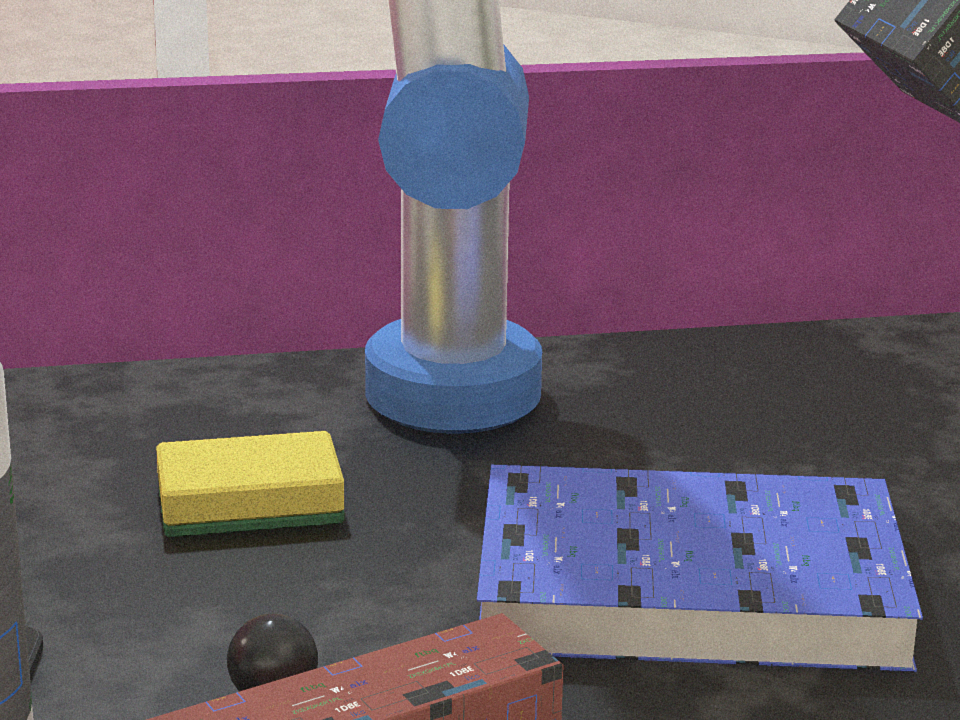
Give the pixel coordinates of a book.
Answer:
(699, 567)

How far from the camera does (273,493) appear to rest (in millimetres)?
1052

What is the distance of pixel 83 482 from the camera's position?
1105mm

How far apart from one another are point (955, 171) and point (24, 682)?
2.915 feet

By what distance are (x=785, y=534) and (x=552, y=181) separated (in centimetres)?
49.2

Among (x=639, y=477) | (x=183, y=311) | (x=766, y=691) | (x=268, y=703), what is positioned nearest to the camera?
(x=268, y=703)

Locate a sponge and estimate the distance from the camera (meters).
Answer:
(249,483), 1.051 meters

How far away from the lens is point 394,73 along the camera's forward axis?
1.40m

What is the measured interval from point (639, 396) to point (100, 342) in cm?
41.3

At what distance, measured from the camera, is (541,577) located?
3.159 ft

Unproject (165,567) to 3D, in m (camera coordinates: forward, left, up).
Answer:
(1.023, 0.155, -0.102)

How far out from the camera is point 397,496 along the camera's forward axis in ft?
3.59

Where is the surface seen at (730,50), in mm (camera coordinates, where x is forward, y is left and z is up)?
(4362, -525, 649)

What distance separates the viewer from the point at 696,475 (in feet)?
3.48

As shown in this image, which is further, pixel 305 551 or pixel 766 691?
pixel 305 551

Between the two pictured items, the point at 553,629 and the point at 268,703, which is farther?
the point at 553,629

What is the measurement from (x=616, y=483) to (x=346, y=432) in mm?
185

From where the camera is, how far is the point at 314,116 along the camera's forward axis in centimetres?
139.0

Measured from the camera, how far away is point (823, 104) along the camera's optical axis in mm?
1454
